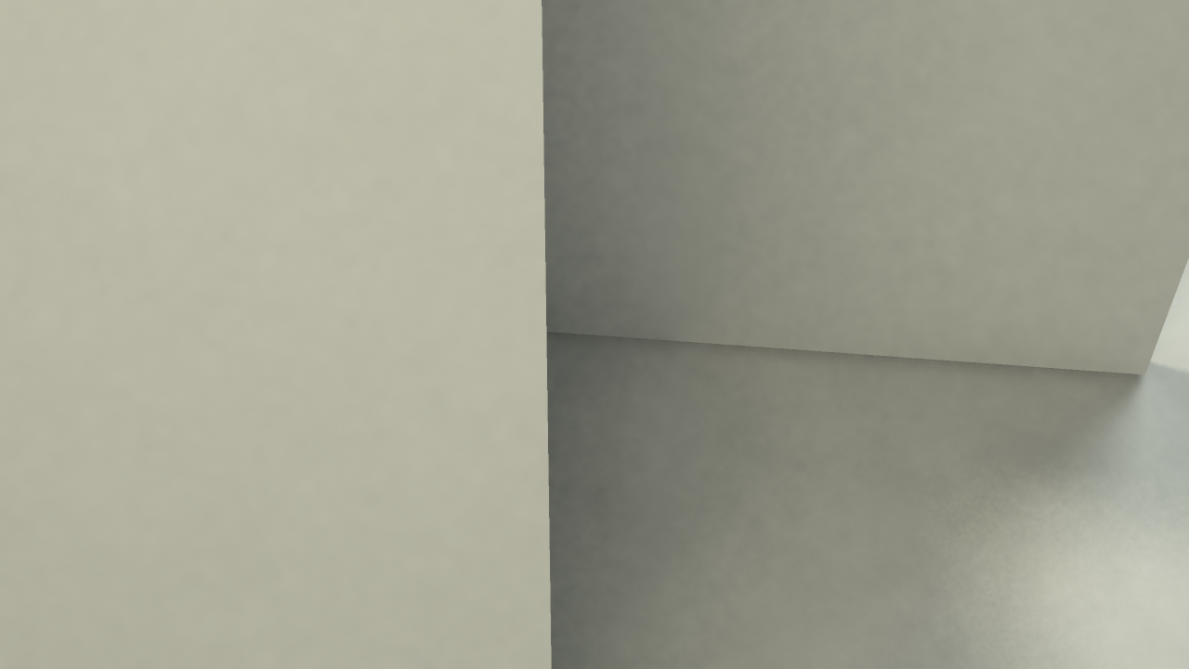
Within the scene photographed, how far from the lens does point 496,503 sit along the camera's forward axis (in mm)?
467

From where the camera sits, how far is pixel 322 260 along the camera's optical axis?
1.300 ft

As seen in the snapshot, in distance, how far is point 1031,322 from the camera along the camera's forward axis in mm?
862

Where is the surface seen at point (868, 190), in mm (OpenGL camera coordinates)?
(133, 70, -807)

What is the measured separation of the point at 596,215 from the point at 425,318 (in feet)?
1.41

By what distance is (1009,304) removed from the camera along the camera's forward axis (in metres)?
0.85

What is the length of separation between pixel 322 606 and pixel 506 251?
15.7 cm

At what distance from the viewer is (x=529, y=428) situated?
1.458 feet

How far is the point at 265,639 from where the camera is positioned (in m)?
0.51

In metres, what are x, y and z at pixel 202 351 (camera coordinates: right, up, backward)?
(-0.098, -0.004, -0.417)

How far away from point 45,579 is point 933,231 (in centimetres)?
48.6

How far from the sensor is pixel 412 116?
14.40 inches

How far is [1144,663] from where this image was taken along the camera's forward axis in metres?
0.76

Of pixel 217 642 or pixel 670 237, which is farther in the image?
pixel 670 237

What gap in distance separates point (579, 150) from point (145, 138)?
45.0cm

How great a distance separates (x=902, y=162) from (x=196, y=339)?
45.9 cm

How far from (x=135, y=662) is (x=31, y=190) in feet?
0.64

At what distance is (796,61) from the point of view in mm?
756

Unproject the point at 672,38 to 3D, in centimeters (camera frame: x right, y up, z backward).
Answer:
(3.5, 13.4, -75.2)
